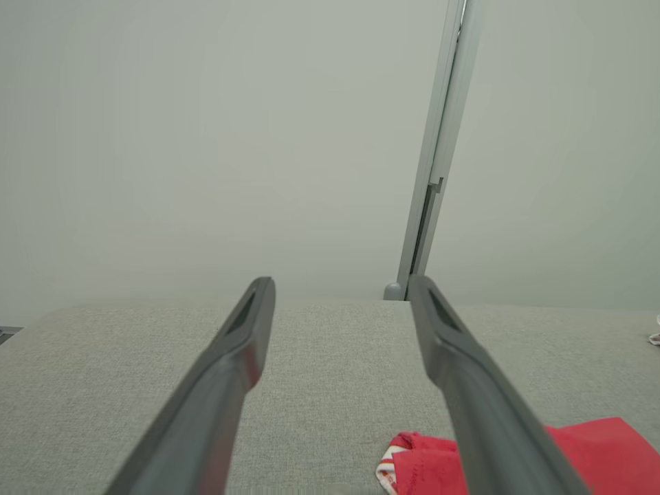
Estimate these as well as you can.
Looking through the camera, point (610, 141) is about 70.5 cm away.
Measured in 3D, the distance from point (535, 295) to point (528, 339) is 53.5 cm.
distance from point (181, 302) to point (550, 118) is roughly 78.4 cm
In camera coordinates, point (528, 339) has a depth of 39.4 cm.
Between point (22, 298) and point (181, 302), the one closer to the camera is point (181, 302).
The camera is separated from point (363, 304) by 46.7 cm.
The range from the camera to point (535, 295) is 84.1 cm.
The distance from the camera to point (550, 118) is 68.6 cm.
